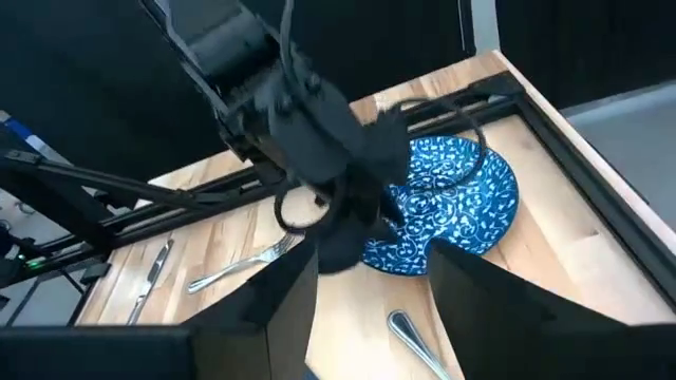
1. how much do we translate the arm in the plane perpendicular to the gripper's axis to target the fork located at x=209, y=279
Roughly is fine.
left: 200 mm; down: 233 mm
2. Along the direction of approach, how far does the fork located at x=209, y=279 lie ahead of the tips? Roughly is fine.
approximately 316 mm
